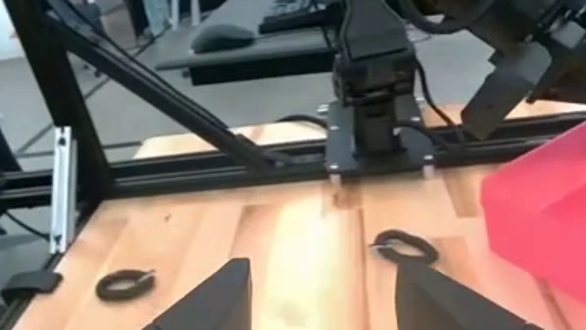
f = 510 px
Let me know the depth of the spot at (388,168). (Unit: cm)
Roughly 58.4 cm from the viewpoint.
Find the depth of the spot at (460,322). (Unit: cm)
7.5 cm.
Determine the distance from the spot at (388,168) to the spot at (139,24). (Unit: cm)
My estimate is 477.7 cm.
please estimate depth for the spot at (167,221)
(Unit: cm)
It's 58.6 cm away.
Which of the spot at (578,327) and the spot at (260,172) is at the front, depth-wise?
the spot at (578,327)
